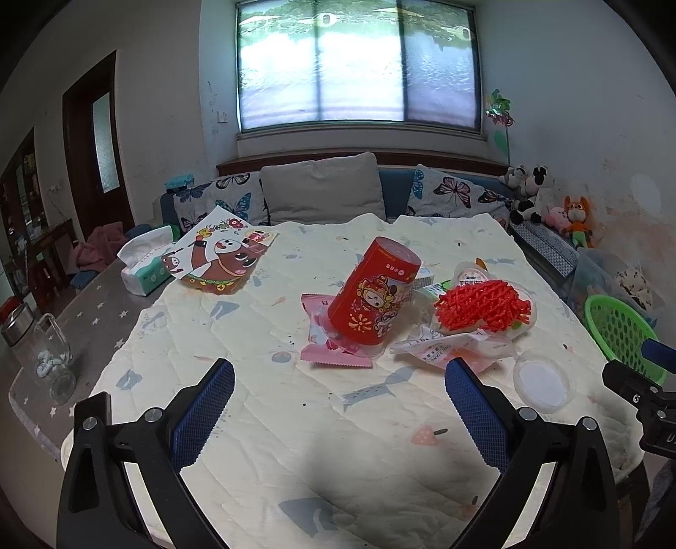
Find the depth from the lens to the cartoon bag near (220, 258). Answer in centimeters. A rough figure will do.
50 cm or so.
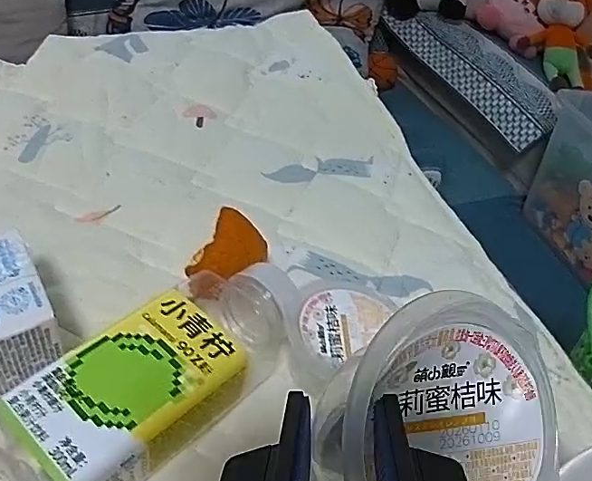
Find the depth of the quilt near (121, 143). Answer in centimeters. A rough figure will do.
39 cm or so.
